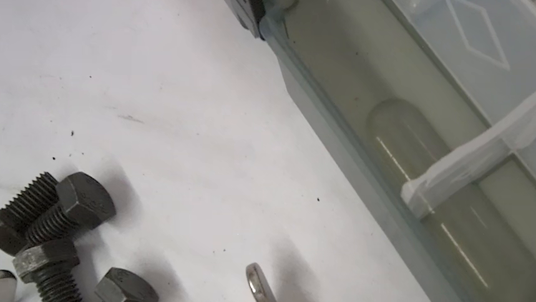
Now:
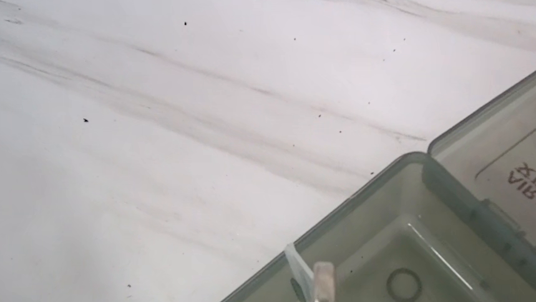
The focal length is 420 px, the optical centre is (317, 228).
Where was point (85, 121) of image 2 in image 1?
out of view
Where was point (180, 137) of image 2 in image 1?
out of view
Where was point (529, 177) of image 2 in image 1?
out of view
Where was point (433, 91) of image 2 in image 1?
out of view
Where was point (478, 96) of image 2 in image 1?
out of view
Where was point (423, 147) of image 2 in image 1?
out of view
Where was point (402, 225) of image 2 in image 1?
out of view
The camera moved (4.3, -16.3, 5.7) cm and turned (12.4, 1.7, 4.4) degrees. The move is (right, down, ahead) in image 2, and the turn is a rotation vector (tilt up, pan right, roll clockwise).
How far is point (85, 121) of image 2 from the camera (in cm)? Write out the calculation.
In image 1: out of view, so can't triangulate
Depth ≈ 25.7 cm
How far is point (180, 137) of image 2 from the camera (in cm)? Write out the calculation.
In image 1: out of view, so can't triangulate
Depth ≈ 24.4 cm
